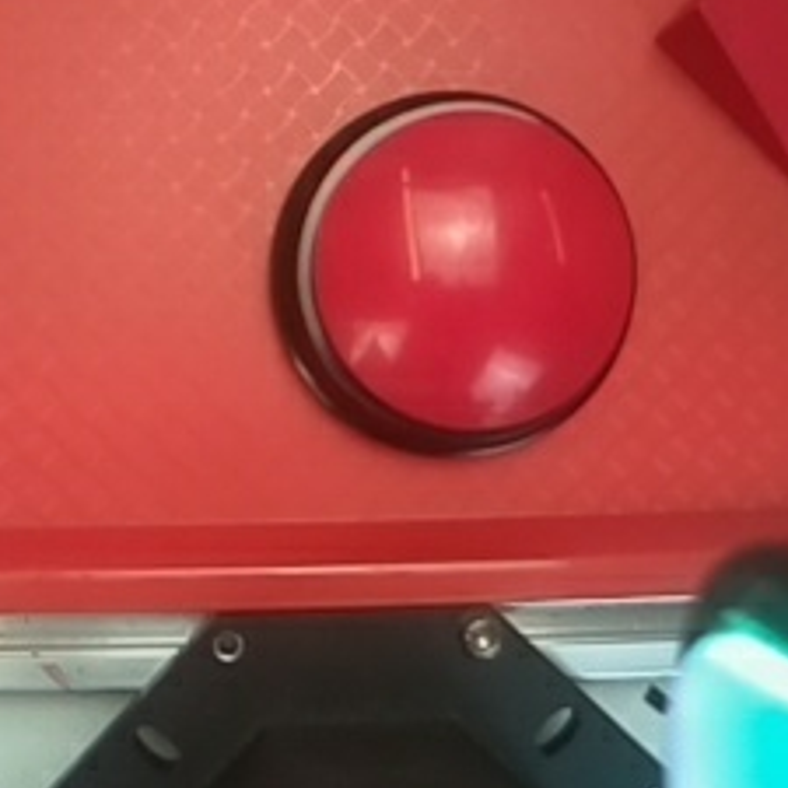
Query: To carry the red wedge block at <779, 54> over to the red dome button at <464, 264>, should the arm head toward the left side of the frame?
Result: Yes.
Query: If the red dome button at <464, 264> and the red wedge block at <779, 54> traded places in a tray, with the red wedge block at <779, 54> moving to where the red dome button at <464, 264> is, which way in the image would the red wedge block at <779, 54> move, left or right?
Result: Left.
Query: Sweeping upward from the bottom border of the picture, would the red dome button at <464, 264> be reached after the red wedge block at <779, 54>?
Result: No.
